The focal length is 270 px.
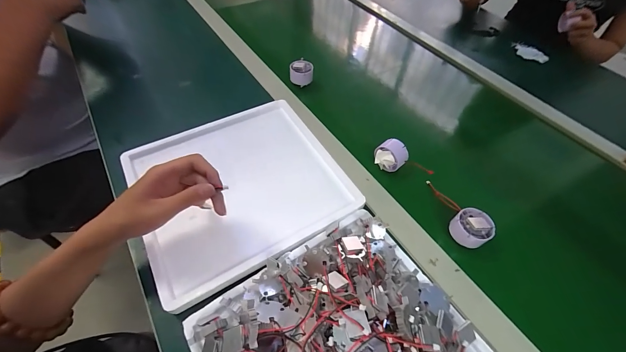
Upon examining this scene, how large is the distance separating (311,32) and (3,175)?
112.6cm

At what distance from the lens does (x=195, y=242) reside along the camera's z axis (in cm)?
34.9

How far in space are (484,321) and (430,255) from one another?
0.090 m

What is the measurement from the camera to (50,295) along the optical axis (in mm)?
276

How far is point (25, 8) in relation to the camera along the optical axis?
48.5 centimetres

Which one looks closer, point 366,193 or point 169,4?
point 366,193

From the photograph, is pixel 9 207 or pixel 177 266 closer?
pixel 177 266

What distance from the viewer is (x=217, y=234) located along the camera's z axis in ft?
1.184

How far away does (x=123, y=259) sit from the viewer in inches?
36.77

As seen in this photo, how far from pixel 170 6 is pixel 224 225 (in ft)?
2.444

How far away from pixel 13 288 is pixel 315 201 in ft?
1.079

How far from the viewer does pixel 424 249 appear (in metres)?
0.367

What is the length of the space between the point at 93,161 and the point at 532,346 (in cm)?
83.6

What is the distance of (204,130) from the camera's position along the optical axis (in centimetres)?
44.9

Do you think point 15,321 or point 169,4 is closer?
point 15,321

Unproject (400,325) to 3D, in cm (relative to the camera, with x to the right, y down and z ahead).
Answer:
(7.9, 13.4, 24.5)

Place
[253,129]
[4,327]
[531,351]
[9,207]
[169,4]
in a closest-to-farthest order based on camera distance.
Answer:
[4,327] → [531,351] → [253,129] → [9,207] → [169,4]

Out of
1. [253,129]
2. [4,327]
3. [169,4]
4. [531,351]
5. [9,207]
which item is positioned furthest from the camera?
[169,4]

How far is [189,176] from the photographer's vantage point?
28.5 cm

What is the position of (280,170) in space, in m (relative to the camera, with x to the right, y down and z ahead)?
(-0.051, -0.009, 0.435)

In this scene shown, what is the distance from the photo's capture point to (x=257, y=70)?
592 millimetres

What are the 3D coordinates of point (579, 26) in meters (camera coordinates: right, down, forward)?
(0.644, -0.362, 0.664)

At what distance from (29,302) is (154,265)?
10.8cm
